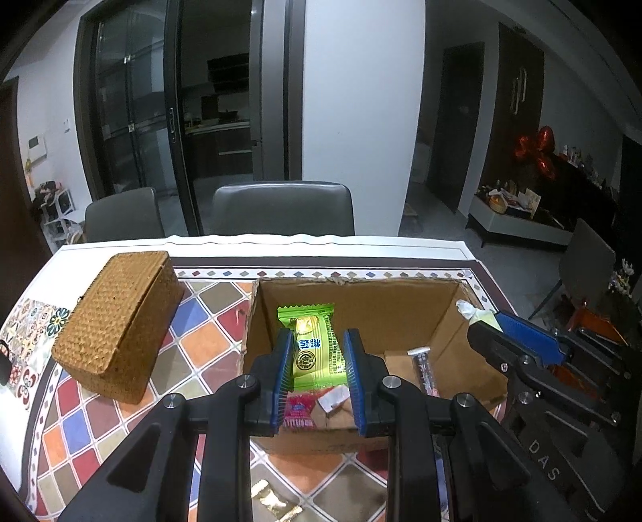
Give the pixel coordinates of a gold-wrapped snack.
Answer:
(272, 500)

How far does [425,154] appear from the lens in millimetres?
2896

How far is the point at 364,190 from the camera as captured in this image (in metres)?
1.290

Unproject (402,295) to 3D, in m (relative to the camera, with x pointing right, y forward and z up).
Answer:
(0.093, 0.258, -0.025)

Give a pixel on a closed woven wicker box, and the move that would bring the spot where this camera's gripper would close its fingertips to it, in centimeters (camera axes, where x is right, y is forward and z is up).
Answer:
[120,321], offset (-27.0, 12.4, -3.1)

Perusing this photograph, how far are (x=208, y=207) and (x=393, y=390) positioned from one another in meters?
2.560

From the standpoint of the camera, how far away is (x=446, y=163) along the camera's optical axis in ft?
8.447

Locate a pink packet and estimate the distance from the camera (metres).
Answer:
(297, 410), 0.251 metres

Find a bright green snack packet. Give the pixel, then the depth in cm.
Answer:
[315,345], 11.3 cm

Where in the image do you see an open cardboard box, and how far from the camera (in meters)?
[449, 317], 0.272 meters

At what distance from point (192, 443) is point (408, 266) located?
0.517 metres

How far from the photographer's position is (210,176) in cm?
300.9

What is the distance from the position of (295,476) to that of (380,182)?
1.327m

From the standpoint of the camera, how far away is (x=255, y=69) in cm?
101.6

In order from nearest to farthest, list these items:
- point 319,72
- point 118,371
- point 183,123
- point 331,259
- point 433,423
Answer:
1. point 433,423
2. point 118,371
3. point 331,259
4. point 319,72
5. point 183,123

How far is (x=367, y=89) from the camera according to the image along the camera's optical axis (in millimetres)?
929

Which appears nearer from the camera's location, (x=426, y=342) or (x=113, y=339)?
(x=113, y=339)

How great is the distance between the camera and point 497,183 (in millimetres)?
1814

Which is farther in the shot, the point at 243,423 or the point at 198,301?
the point at 198,301

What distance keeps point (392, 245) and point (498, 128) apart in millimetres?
2174

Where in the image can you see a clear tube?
(425, 371)

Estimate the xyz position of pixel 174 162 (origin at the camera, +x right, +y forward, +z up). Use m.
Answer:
(-0.864, 1.195, 0.668)

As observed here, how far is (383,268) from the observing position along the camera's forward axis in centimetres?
50.6
